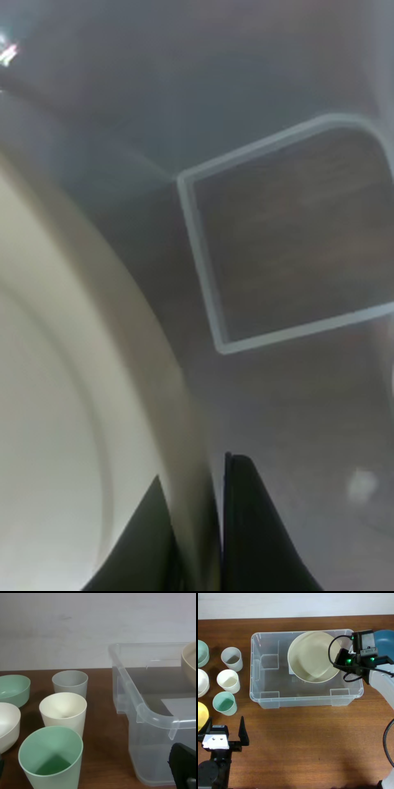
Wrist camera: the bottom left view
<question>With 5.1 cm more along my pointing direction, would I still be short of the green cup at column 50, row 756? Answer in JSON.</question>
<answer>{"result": true}</answer>
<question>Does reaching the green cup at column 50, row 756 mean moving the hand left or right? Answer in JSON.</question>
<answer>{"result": "left"}</answer>
